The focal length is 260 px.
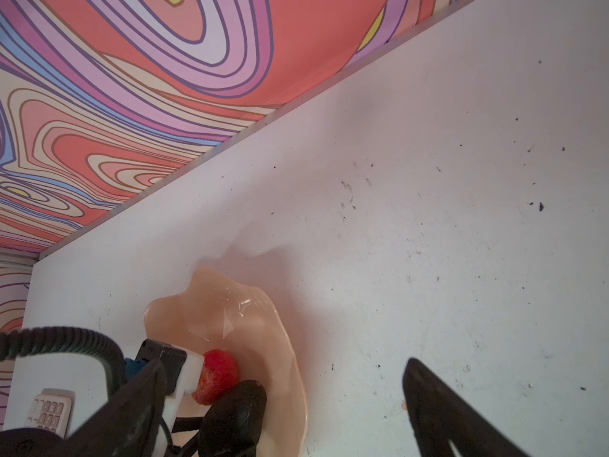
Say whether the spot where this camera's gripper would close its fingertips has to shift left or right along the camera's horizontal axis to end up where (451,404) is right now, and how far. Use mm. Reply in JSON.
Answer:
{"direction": "right", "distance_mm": 49}

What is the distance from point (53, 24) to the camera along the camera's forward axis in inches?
10.89

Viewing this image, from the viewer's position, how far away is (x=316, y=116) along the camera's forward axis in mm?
388

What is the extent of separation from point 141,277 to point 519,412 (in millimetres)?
522

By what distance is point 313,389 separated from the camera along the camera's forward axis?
28.6 cm

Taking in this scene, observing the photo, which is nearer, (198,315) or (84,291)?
(198,315)

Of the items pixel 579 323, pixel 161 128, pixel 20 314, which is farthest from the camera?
pixel 20 314

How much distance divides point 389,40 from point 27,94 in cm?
52.8

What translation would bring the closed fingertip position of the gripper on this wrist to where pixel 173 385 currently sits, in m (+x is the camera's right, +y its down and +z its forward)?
(-0.096, 0.069, 0.104)

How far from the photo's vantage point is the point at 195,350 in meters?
0.34

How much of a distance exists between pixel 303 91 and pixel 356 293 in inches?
12.44

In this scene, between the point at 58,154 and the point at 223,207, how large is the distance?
0.31m

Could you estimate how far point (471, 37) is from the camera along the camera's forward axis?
13.02 inches

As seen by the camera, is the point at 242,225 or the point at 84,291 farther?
the point at 84,291

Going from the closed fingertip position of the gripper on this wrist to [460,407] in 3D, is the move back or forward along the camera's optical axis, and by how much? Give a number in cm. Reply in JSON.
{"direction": "back", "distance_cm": 2.1}

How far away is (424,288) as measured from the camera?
0.28 meters

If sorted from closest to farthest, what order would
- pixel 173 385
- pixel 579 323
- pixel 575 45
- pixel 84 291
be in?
pixel 173 385
pixel 579 323
pixel 575 45
pixel 84 291

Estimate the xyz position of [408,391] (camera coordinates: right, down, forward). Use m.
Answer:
(0.037, 0.055, 0.095)

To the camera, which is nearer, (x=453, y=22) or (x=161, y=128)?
(x=453, y=22)

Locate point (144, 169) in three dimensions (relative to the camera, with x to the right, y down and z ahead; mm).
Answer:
(-324, -112, 490)

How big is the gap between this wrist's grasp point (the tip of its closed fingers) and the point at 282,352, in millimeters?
194

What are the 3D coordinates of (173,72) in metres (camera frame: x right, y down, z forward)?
(-0.192, -0.212, 0.355)

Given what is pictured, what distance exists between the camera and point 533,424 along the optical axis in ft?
0.73

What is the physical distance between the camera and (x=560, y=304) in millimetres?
236

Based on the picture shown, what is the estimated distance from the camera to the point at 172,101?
39.1 cm

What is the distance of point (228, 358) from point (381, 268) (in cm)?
20.8

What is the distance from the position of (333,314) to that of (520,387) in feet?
0.54
